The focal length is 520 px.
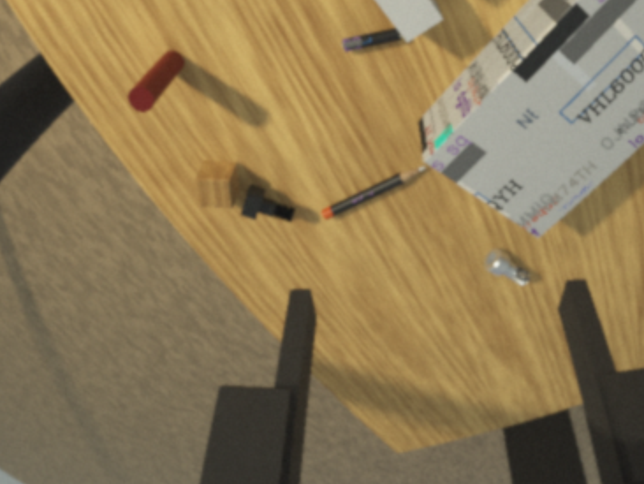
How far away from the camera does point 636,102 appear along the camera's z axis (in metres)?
0.317

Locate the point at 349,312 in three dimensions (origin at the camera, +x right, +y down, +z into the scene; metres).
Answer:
(0.030, 0.080, 0.583)

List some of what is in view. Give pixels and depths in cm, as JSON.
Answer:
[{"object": "box", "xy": [569, 87], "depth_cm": 31.6}, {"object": "cylinder", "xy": [155, 81], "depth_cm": 35.1}, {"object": "block", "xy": [405, 0], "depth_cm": 31.0}, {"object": "battery", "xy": [372, 39], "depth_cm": 36.2}, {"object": "pen", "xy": [368, 194], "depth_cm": 45.8}]

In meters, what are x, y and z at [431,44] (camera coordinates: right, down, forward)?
(0.083, -0.151, 0.370)

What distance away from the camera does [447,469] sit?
8.616 feet

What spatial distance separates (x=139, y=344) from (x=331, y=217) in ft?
5.799

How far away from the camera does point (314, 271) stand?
54.3 centimetres

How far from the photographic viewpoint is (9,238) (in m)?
1.691

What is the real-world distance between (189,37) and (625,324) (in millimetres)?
596

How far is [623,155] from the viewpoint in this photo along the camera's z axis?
0.348 m

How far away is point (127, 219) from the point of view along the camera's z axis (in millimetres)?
1564

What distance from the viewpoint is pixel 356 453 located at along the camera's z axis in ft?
8.252

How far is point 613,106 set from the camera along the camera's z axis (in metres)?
0.321
